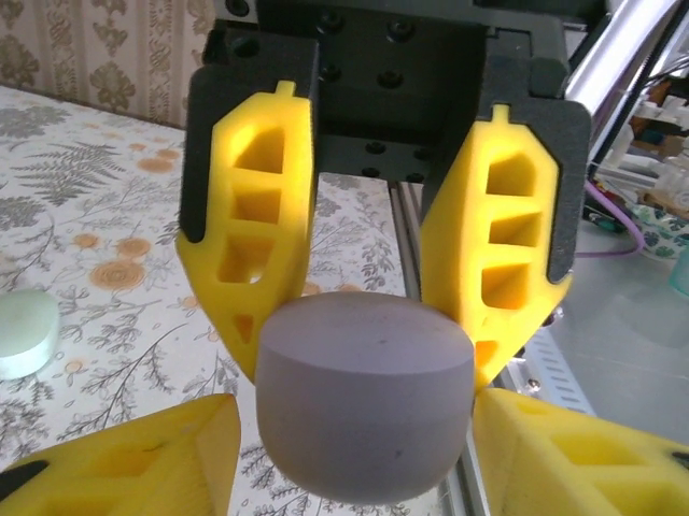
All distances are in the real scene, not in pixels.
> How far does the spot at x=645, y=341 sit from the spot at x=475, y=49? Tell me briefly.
approx 50.1 cm
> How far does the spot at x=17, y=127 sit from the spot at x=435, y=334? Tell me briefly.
approx 61.9 cm
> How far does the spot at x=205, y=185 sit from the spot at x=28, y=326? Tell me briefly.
approx 23.7 cm
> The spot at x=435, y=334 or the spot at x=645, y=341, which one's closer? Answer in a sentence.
The spot at x=435, y=334 sits closer.
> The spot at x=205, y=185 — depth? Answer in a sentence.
It's 8.9 cm away.
